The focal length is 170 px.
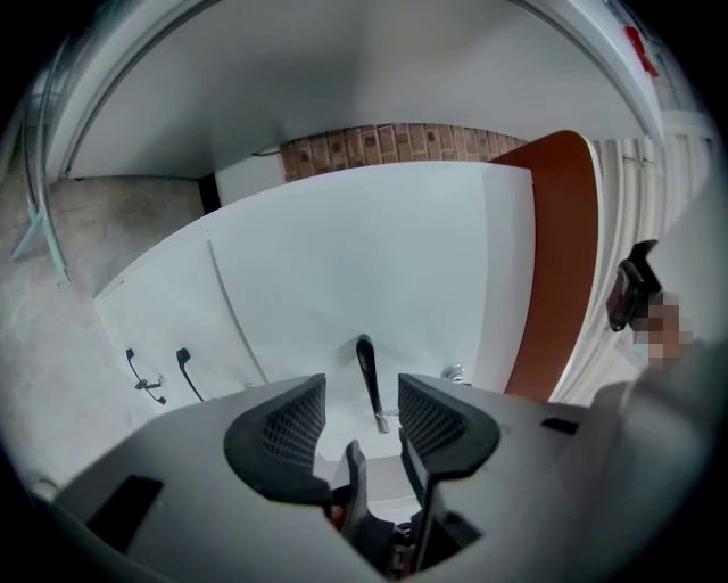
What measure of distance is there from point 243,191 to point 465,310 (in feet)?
2.434

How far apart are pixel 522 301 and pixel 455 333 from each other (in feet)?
0.283

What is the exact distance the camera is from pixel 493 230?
11.8 cm

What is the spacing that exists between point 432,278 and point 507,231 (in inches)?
3.04

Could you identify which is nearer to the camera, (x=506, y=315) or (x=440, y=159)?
(x=506, y=315)

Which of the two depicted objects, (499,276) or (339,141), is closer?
(499,276)

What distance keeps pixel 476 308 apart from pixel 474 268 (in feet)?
0.103

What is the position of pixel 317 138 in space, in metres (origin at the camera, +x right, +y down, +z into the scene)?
(-0.164, -0.549, 0.487)

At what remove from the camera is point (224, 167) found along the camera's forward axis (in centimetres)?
45.3

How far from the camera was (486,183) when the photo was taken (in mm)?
97

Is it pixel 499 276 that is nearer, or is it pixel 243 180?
pixel 499 276

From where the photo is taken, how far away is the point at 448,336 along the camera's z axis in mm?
122

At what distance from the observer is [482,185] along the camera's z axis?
100 millimetres

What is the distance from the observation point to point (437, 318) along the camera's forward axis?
0.118 meters

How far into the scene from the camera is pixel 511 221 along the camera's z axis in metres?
0.106

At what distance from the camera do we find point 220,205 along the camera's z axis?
50.2 centimetres

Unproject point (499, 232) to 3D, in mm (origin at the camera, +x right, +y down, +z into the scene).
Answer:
(112, -48, 116)

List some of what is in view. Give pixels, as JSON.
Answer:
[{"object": "handle", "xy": [366, 378]}]
